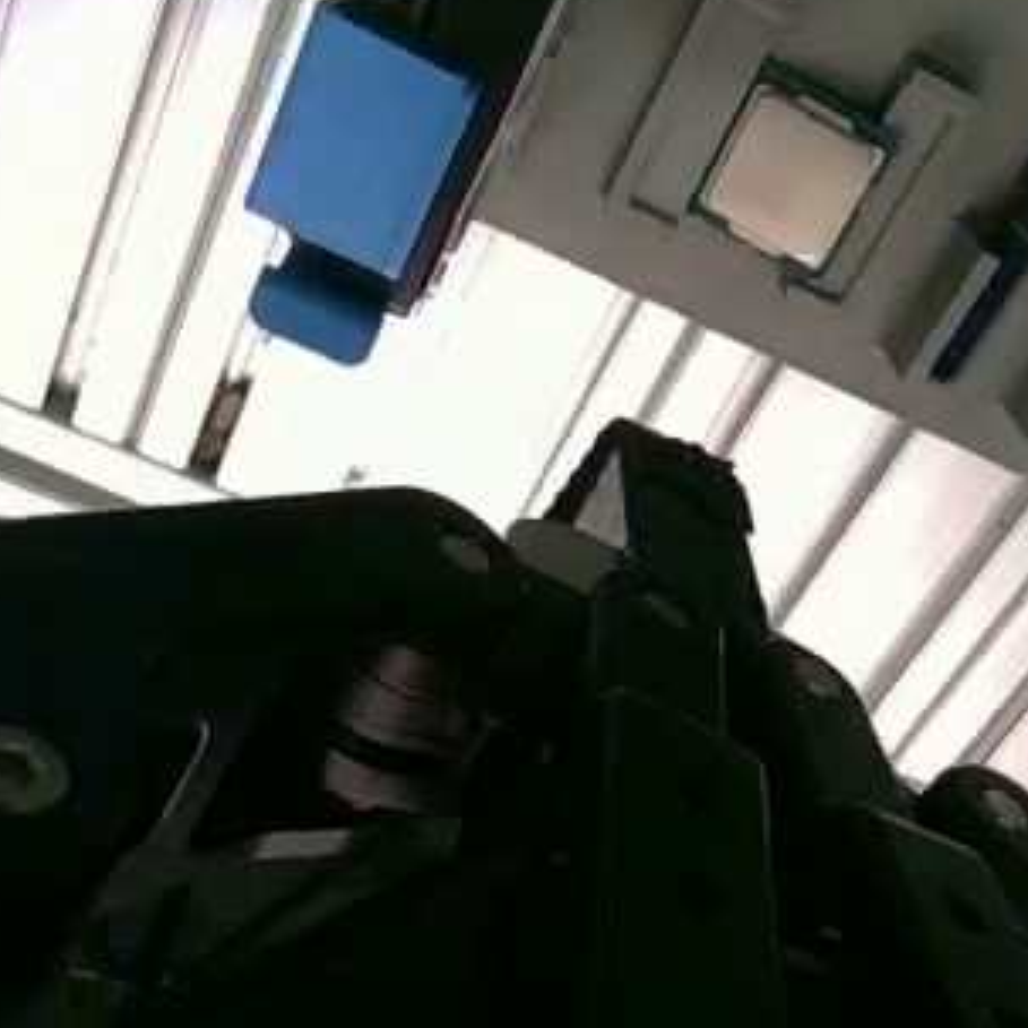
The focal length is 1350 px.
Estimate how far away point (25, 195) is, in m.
0.327
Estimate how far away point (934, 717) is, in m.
0.400
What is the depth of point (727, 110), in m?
0.295
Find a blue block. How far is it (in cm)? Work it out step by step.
Position in the image: (371, 123)
Edges: (314, 241), (400, 49)
Size in pixels = √((400 - 314)² + (241 - 49)²) = 210 px
Actual size ≈ 2.5 cm
Distance = focal length × actual size / size in pixels = 1350 × 2.5 / 210 = 16.1 cm
